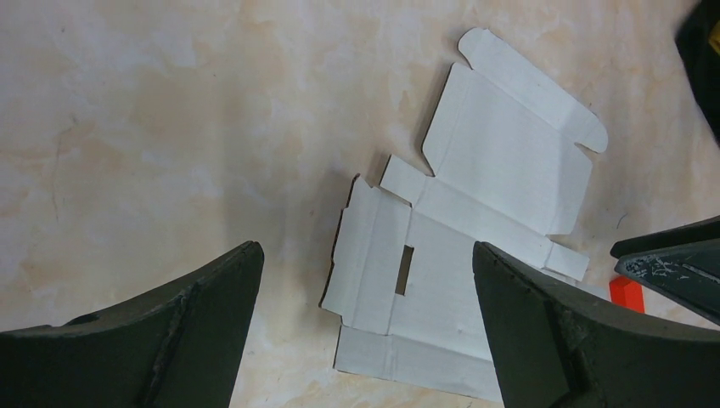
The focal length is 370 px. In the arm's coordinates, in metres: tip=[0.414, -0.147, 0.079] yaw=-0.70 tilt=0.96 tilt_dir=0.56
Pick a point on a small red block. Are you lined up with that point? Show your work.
Small red block: pixel (626, 289)
Where the gripper would land if it went straight down: (338, 244)
Offset right in the image ~ 0.272 m
Offset up in the image ~ -0.050 m
Image right, in the arm's axes = (cos(yaw), sin(yaw)) = (cos(-0.70), sin(-0.70)) = (0.765, -0.644)
Image up, in the arm's axes = (-sin(yaw), cos(yaw)) = (0.644, 0.765)
Move = offset right * image right + offset up * image up = 0.272 * (0.765, -0.644) + (-0.050) * (0.644, 0.765) = (0.176, -0.213) m
New position = tip + move = (0.414, -0.147) + (0.176, -0.213) = (0.590, -0.360) m
Length of the move = sqrt(0.176**2 + (-0.213)**2) = 0.276 m
Lined up (within 0.02 m)? 0.276 >= 0.02, so no
